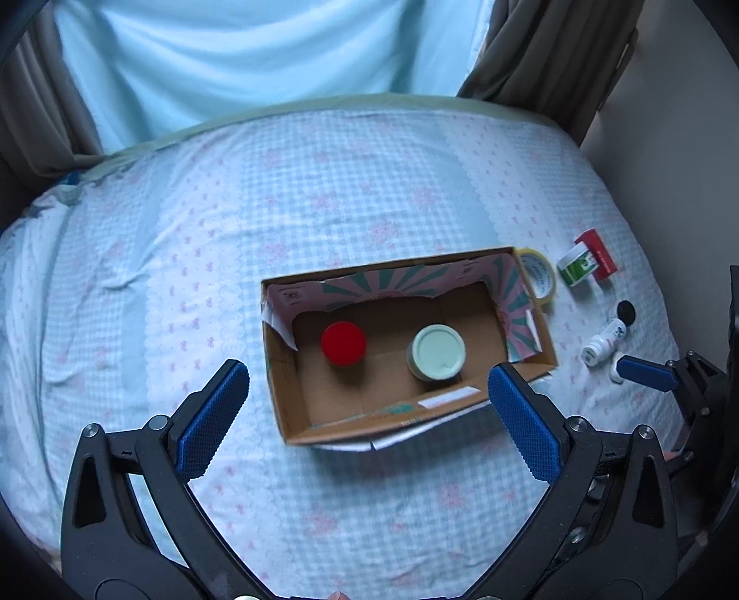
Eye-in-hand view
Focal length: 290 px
**Question:** Which way, right or left, should the robot turn its wrist to bring the yellow tape roll to the middle of the picture?
1) right
2) left
**Answer:** 1

**Question:** Pushing the yellow tape roll leftward: does that bring it nearer the image centre?
1) yes
2) no
**Answer:** 1

**Question:** Is a leftward sweep from the image centre the one that risks meeting the small white bottle at <603, 341>?
1) no
2) yes
**Answer:** 1

**Question:** Suppose someone at the camera is told the pale green-lidded jar at <438, 353> is rightward of the small white bottle at <603, 341>. Were they told the truth?
1) yes
2) no
**Answer:** 2

**Question:** If you cut the photo in half but wanted to keep the red box at <600, 256>, which half would you keep, left or right?
1) left
2) right
**Answer:** 2

